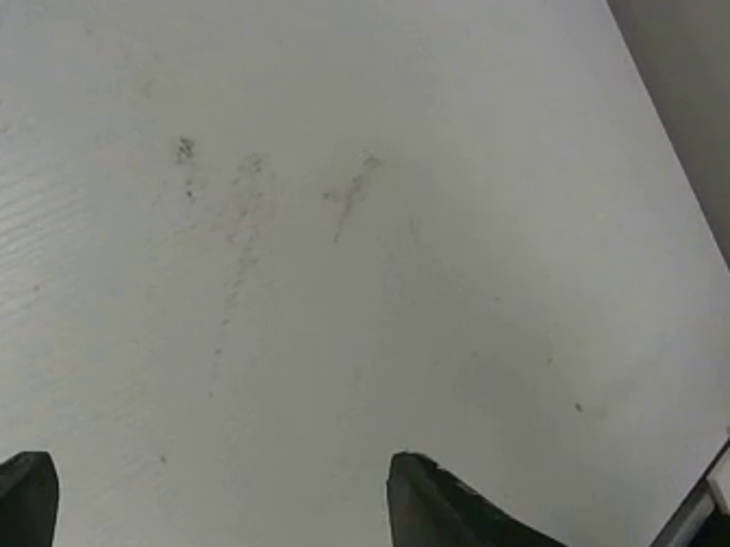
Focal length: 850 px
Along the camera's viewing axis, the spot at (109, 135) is 29 centimeters out.
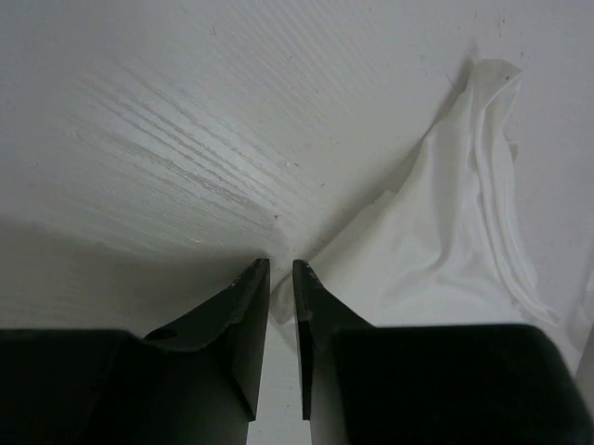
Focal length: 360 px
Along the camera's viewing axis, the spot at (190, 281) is 13 centimeters out.
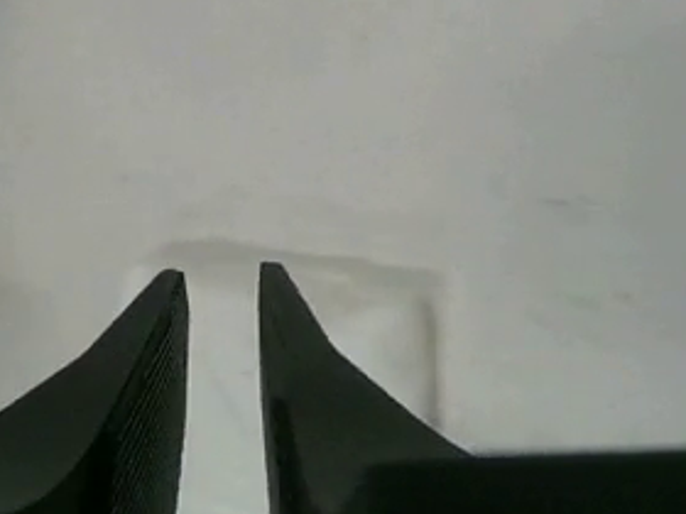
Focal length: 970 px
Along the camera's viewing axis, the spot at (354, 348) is 33 centimeters out.
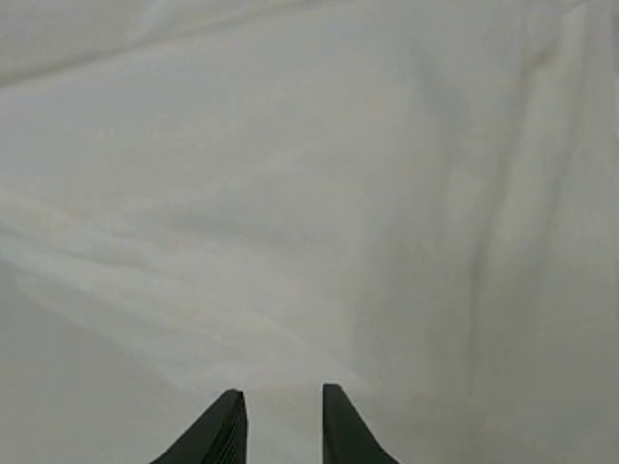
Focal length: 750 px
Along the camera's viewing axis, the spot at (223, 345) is 27 centimeters out.
